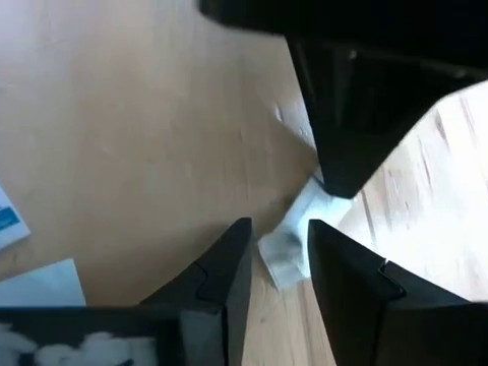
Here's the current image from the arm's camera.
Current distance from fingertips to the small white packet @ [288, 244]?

About 0.2 inches.

